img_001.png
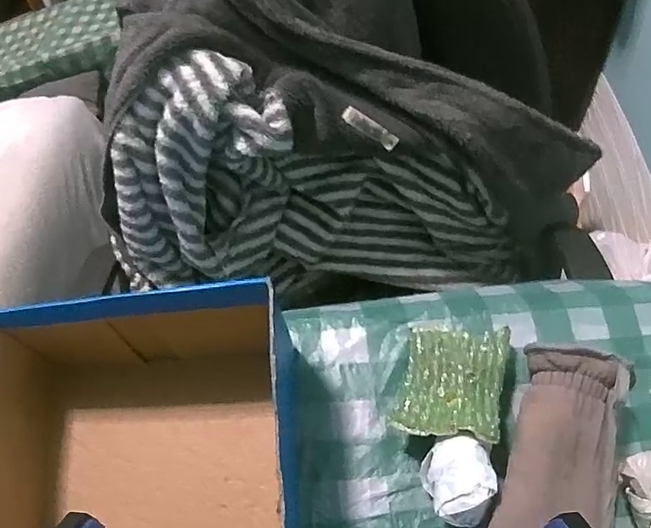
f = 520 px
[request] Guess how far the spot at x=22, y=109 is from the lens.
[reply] 41.7 inches
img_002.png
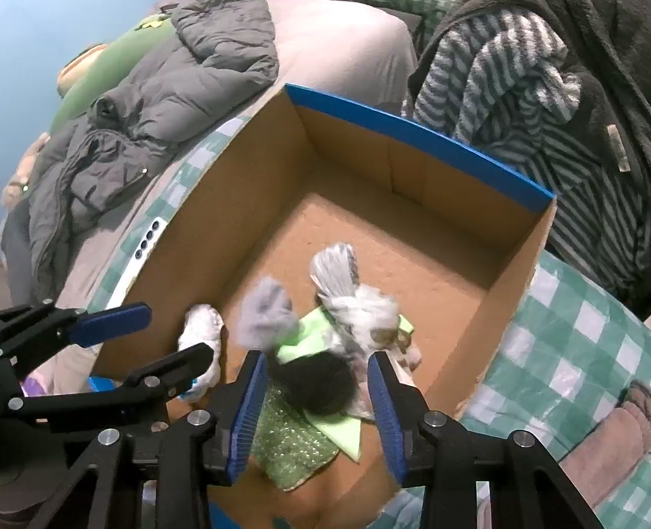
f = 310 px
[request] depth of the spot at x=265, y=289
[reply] 8.8 inches
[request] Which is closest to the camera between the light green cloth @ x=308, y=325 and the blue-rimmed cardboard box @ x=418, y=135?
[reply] The blue-rimmed cardboard box
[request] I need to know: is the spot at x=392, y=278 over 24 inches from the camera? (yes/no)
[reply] No
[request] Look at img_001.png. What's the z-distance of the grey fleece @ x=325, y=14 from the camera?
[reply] 18.9 inches
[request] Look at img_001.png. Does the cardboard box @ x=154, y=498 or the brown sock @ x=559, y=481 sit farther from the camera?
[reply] The cardboard box
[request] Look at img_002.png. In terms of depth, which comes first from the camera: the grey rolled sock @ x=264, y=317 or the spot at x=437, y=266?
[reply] The grey rolled sock @ x=264, y=317
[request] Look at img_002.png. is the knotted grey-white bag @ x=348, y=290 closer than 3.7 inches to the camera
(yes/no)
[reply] No
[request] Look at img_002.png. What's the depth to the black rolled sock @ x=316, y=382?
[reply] 9.1 inches
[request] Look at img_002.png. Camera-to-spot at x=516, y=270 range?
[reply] 6.7 inches
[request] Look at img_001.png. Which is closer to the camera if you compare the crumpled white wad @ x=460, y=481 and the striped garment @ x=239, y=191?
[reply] The crumpled white wad
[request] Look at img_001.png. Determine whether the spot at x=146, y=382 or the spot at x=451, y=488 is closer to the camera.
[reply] The spot at x=451, y=488
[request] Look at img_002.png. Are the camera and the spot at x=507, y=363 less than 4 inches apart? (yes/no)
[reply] No
